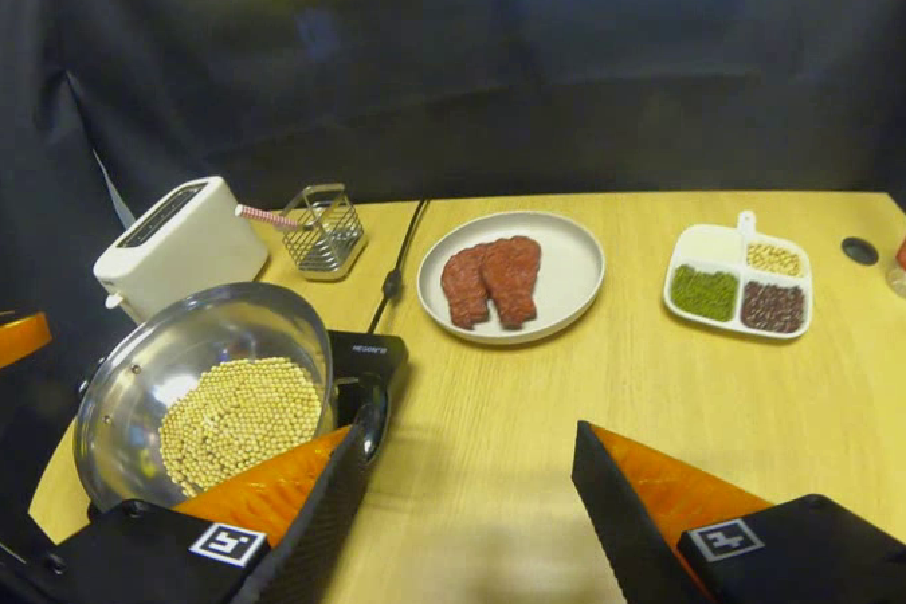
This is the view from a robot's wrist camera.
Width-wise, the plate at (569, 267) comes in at 0.204 metres.
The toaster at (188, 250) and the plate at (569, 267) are 0.469 metres apart.
